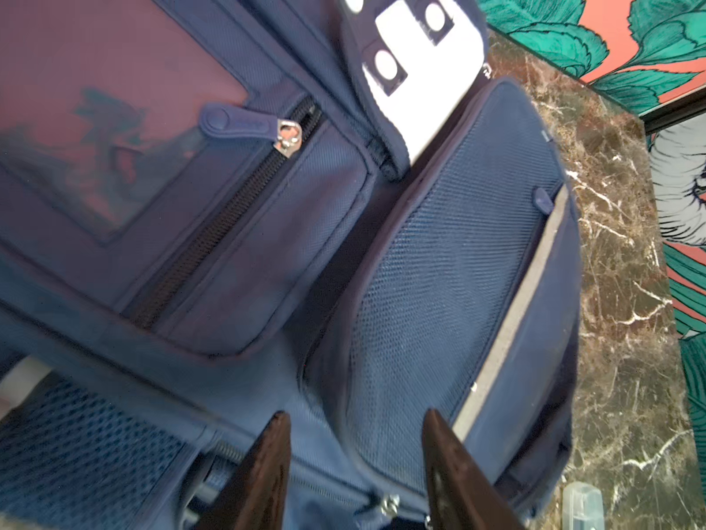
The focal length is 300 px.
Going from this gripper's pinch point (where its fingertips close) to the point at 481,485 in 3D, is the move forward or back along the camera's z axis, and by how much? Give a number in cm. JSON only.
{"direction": "back", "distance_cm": 3.0}

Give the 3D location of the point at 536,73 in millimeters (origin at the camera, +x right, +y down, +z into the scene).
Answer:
(246, -240, 389)

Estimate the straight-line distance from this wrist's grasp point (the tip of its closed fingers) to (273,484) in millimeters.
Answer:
27

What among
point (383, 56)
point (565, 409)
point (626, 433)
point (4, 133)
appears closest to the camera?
point (4, 133)

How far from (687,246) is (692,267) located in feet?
0.120

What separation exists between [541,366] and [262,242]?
0.193 m

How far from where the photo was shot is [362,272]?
127 mm

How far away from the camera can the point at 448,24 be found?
7.10 inches

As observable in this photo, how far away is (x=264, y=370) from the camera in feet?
0.402

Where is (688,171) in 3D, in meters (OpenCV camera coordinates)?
(0.603, -0.158, 0.524)

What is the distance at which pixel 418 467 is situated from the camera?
14.7cm

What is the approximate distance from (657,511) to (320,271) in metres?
0.543

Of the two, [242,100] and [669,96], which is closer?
[242,100]

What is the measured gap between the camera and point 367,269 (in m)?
0.126

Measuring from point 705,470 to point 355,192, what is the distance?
29.84 inches

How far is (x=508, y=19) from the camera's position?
387mm

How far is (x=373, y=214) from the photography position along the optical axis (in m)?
0.146

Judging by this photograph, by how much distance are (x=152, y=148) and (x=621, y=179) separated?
60.4 centimetres

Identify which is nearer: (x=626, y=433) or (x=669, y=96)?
(x=626, y=433)

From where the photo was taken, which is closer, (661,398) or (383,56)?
(383,56)

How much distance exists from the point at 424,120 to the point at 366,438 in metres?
0.151

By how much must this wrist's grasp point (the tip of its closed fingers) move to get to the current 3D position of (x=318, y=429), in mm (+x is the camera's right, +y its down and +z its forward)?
(-15, 20, 40)

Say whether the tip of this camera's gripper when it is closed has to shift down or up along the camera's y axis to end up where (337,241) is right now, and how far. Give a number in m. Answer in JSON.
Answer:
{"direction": "up", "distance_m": 0.058}

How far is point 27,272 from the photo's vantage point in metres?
0.092

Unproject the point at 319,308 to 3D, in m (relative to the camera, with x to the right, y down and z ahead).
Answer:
(-0.015, 0.018, 0.132)

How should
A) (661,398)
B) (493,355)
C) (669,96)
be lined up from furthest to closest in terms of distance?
1. (669,96)
2. (661,398)
3. (493,355)

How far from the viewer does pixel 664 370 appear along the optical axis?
16.89 inches
